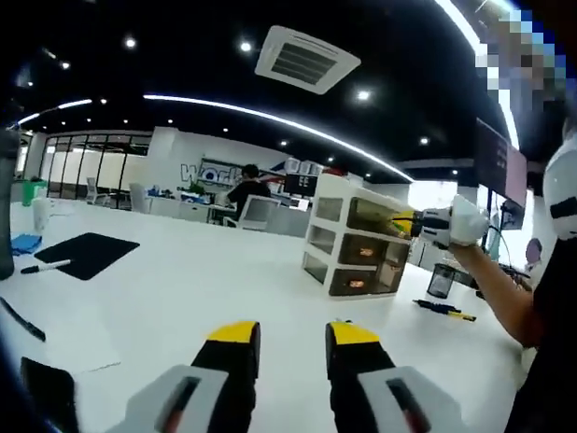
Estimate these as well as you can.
the spot at pixel <361, 152> depth estimate ... 14.1 ft.
camera range to the spot at pixel <378, 195> ... 1.2 ft.
3D distance between the spot at pixel <204, 133> and the spot at pixel <293, 116> ... 8.7 ft.
the spot at pixel <455, 254> z-depth ... 0.9 ft.
